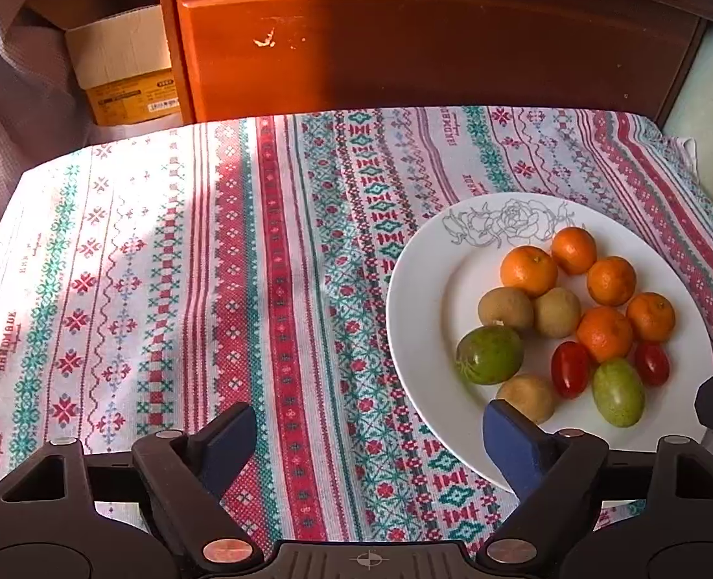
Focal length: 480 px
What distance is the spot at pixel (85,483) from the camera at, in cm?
7.3
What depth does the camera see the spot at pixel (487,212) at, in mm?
300
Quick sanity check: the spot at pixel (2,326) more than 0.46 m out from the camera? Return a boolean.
False
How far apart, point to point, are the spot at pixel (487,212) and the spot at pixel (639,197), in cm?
14.8
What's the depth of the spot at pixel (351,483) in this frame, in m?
0.212
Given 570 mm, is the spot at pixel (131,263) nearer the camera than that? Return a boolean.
True
